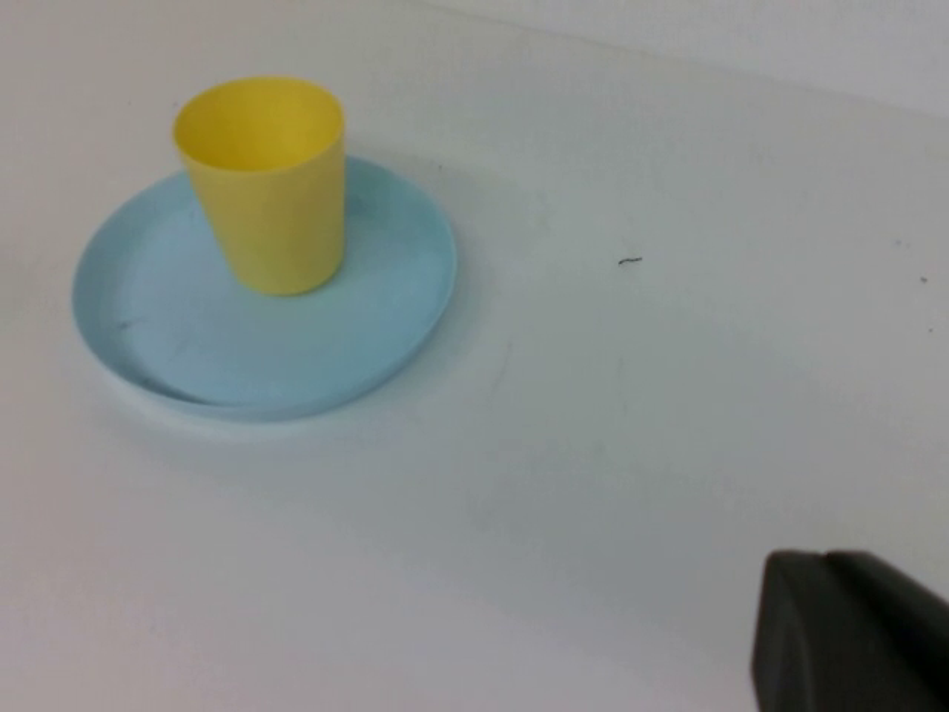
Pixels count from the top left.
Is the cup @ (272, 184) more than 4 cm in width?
yes
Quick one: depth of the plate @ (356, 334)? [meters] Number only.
0.440
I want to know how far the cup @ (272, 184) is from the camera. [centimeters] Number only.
38.8
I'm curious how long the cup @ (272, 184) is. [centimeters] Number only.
10.1
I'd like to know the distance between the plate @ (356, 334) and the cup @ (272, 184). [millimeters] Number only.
87
